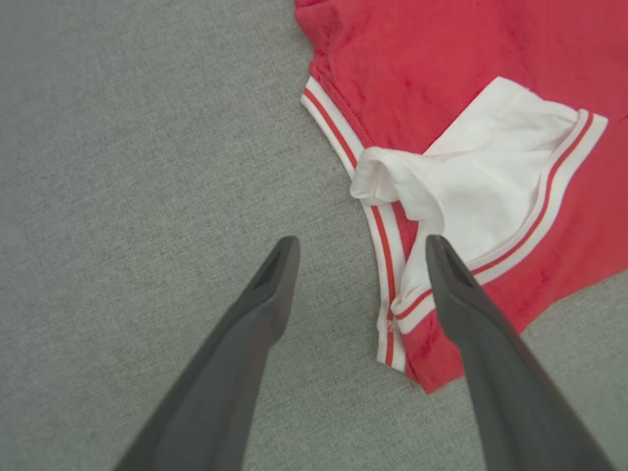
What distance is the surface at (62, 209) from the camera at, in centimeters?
19.4 cm.
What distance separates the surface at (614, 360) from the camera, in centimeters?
16.9 cm.
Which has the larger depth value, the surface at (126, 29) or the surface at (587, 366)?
The surface at (126, 29).
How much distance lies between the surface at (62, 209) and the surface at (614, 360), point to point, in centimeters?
33.6 cm.
